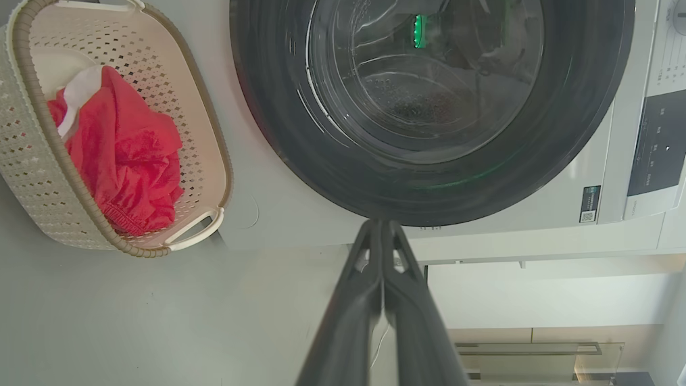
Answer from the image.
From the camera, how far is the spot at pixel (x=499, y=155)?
398 millimeters.
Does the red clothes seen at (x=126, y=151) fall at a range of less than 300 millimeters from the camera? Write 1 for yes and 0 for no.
0
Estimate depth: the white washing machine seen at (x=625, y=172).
386 millimeters.
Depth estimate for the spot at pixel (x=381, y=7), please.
381 millimeters.
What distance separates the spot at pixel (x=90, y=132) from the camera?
374 millimeters.
